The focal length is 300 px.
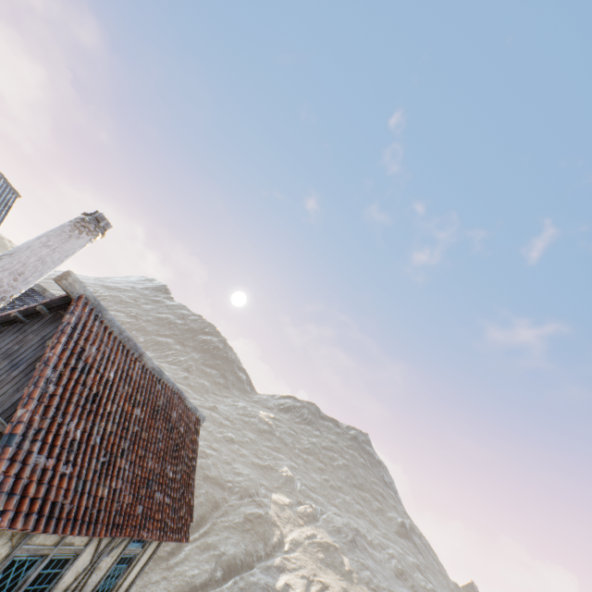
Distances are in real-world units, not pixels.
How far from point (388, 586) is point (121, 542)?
51.3 m

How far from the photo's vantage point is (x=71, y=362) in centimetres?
560

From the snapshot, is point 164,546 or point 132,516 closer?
point 132,516

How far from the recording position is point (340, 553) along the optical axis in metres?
41.8

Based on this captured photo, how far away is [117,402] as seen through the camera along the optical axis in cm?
685

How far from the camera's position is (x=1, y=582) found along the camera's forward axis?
4660mm

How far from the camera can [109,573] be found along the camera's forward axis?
7.01 meters

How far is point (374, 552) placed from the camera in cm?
5009

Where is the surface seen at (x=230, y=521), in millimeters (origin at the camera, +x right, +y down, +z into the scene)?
(-7773, 26847, 35281)

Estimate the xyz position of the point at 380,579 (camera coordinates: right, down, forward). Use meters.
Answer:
(11.96, 40.05, 41.81)

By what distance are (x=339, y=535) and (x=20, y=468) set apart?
56.5 m

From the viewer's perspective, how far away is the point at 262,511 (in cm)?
4041

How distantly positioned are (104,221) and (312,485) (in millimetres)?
70532

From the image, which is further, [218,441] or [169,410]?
[218,441]

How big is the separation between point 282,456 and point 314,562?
3303cm

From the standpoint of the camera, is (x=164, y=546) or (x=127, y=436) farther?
(x=164, y=546)

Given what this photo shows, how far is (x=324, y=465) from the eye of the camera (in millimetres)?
79375

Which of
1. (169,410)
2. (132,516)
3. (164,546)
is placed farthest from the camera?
(164,546)

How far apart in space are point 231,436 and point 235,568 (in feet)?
107

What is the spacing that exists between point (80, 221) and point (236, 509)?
42540 mm

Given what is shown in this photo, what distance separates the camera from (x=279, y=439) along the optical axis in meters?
77.6

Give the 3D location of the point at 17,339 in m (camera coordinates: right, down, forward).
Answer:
(-5.47, 0.84, 5.80)

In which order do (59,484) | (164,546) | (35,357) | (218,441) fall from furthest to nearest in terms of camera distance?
(218,441) → (164,546) → (35,357) → (59,484)
